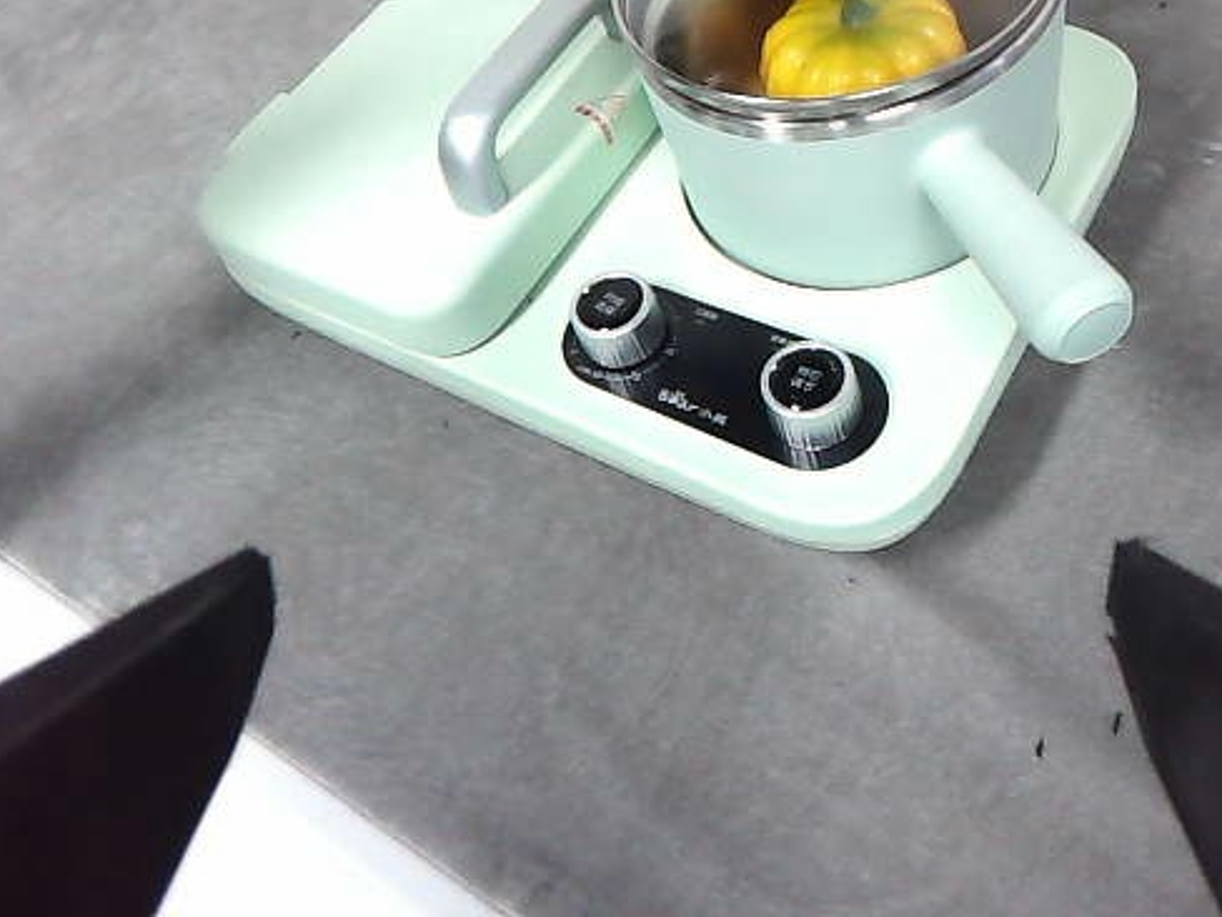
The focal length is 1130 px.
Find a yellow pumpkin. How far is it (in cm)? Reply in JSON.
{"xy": [860, 33], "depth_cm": 43.7}
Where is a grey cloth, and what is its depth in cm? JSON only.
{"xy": [614, 702], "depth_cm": 40.9}
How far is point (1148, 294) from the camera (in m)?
0.46
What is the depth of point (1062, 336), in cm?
32.6
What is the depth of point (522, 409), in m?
0.44
